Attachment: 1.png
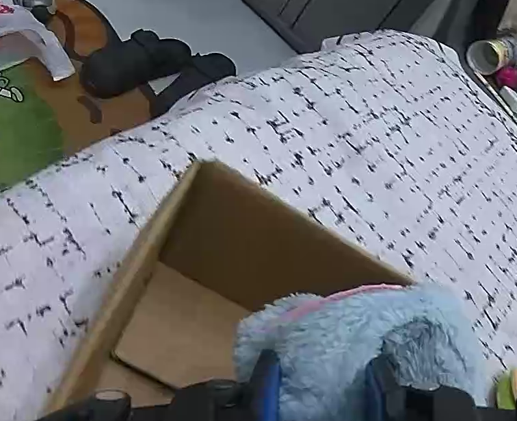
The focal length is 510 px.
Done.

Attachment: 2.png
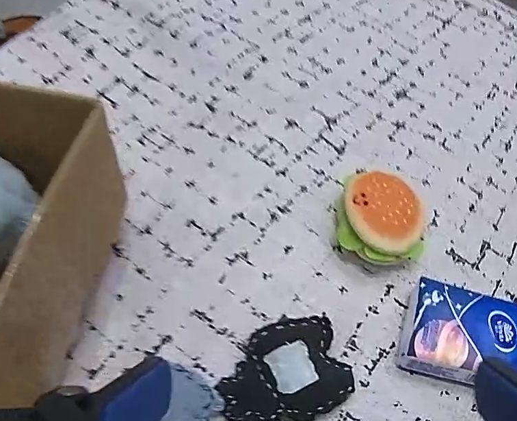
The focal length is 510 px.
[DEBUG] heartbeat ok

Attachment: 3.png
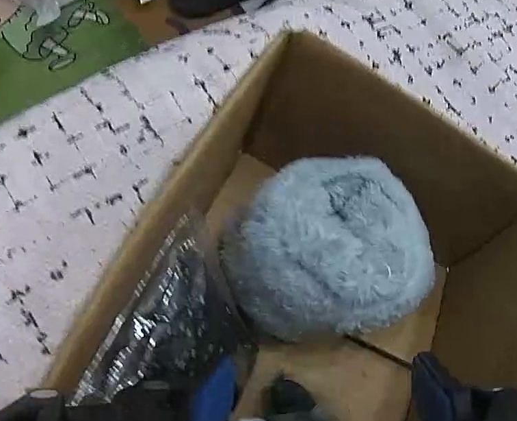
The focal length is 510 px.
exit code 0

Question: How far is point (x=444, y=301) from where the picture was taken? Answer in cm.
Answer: 26.6

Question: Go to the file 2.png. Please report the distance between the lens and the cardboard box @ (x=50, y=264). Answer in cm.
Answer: 20.5

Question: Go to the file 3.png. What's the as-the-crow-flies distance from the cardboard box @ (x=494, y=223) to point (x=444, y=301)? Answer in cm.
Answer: 5.4

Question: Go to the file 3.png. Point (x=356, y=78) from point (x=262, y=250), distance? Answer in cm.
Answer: 8.6

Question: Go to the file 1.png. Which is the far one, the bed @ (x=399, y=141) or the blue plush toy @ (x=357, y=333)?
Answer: bed

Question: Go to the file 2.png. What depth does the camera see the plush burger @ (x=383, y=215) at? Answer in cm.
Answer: 28.2

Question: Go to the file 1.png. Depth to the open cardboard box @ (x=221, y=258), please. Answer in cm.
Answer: 27.9

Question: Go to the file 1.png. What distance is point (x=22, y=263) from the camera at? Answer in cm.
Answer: 25.8

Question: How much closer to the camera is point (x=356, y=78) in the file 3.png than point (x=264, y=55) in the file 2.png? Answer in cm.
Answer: 19.3

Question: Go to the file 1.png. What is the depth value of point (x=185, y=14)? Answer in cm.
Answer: 126.7

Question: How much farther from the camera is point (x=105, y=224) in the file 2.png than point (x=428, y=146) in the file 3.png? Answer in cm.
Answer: 3.4

